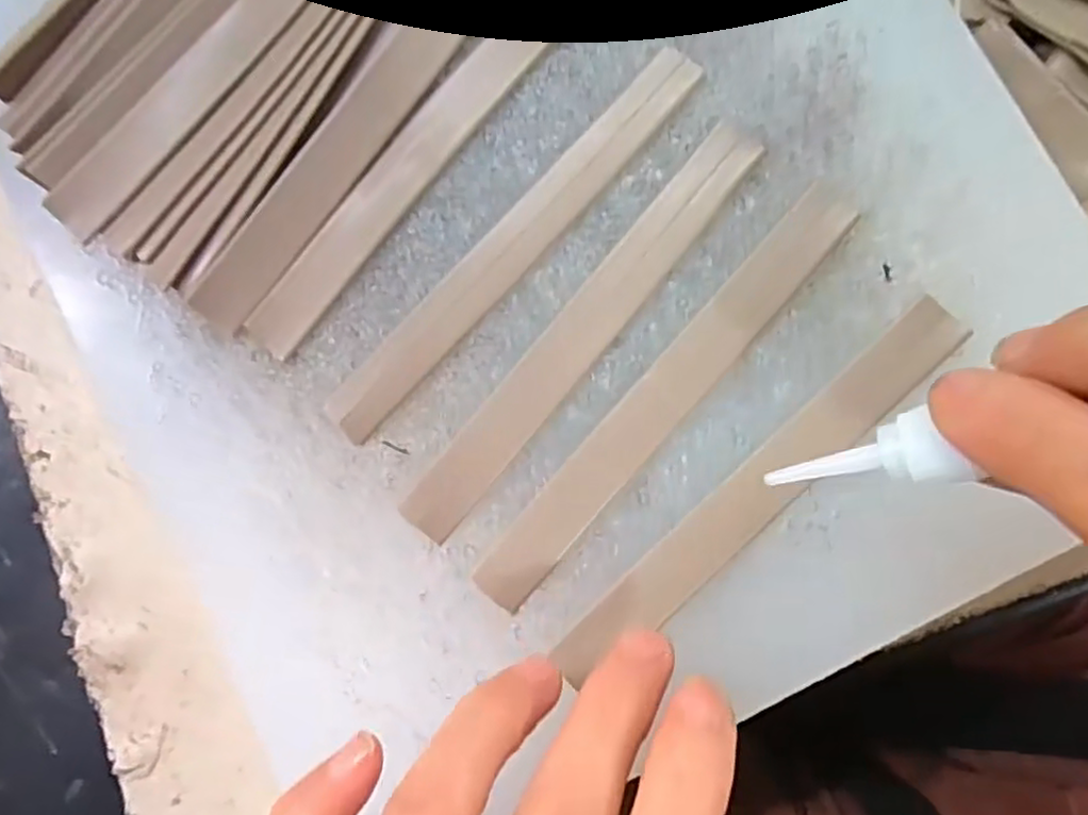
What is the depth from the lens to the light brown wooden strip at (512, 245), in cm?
18.9
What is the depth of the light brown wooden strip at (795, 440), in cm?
18.2
